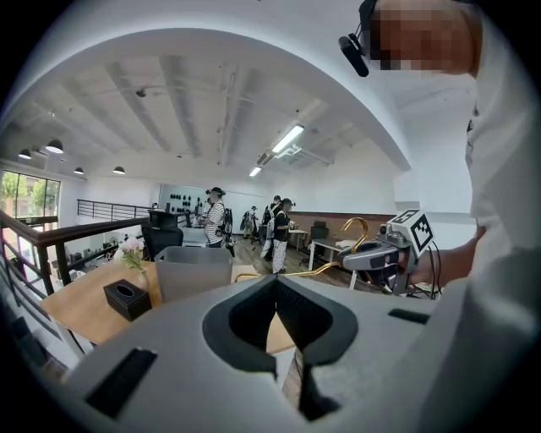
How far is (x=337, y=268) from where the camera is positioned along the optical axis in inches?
115.81

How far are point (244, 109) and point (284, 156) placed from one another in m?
1.715

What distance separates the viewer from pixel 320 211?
358.5cm

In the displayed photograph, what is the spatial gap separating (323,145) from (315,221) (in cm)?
208.3

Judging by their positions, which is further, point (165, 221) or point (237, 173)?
point (237, 173)

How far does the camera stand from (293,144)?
8.825 ft

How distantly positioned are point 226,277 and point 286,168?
16.261ft

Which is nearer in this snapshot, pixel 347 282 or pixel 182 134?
pixel 347 282

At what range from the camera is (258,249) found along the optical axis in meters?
3.982

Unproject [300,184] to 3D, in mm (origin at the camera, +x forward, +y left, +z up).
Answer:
(4494, -1066, 1091)

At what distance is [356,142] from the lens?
2509 millimetres

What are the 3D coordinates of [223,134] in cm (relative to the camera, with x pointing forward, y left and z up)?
(317.0, 135.3, 228.3)

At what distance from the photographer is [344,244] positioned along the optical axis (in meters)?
2.283

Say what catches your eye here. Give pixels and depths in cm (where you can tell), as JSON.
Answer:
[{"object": "container", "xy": [193, 271], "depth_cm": 48.5}, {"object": "hanger", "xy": [364, 226]}]

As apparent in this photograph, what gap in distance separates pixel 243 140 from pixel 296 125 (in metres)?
2.257

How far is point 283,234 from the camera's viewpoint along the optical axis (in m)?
2.529

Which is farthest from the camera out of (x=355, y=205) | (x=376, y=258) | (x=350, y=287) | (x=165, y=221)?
(x=355, y=205)

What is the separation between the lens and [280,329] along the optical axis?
0.489 m
